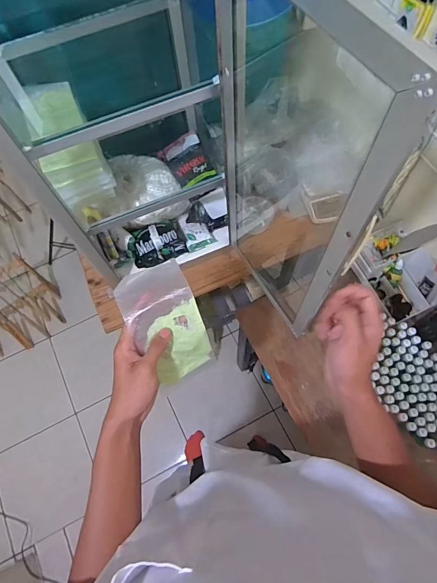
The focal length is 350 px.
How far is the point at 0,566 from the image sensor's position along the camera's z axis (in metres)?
1.337

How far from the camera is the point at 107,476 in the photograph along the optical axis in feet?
1.461

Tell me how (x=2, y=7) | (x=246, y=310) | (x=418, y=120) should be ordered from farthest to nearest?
(x=246, y=310), (x=2, y=7), (x=418, y=120)

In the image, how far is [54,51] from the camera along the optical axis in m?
0.746

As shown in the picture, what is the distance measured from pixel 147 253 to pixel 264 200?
0.318 m

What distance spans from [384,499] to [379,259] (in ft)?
2.129

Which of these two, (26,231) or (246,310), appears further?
(26,231)

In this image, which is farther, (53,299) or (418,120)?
(53,299)

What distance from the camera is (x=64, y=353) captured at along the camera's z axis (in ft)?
5.355

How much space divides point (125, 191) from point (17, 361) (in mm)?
1234

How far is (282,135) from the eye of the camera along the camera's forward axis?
0.906 meters

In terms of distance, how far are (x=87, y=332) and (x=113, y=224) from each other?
0.998 metres

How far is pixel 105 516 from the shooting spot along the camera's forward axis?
1.428 feet

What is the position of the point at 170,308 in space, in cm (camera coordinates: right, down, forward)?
(-6.7, 2.4, 49.3)

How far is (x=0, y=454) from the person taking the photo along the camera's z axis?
148.1 cm

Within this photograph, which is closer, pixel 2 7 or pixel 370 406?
pixel 370 406

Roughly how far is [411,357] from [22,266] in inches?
57.80

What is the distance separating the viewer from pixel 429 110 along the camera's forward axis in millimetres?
242

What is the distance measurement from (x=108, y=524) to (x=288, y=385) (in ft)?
1.769

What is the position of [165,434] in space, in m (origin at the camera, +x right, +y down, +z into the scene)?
(-0.219, 0.594, 1.469)

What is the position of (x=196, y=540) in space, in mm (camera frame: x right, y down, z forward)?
(-23, 258, 366)

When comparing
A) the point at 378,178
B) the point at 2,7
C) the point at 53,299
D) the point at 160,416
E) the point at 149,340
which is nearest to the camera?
the point at 378,178

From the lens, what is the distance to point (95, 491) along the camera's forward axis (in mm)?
442
